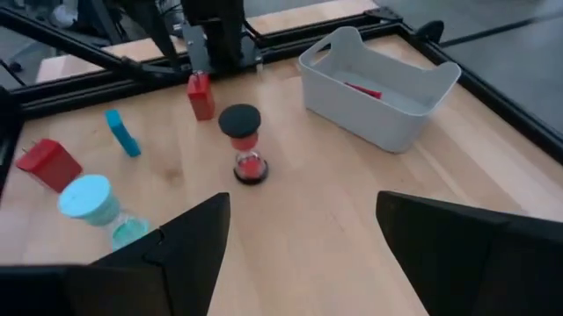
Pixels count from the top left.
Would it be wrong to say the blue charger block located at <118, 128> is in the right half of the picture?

yes

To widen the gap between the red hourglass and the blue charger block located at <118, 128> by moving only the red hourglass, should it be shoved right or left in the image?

right

